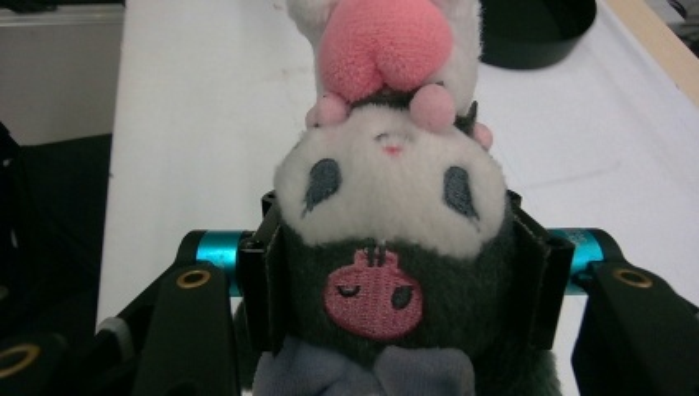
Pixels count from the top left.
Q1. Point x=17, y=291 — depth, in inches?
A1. 14.7 in.

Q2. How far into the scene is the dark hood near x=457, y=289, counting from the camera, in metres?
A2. 0.058 m.

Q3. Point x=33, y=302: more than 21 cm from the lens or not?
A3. Yes.

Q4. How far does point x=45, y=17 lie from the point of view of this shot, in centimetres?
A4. 129.7 cm.

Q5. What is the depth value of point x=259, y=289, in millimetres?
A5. 64 mm.

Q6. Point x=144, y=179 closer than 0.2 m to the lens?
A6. No.

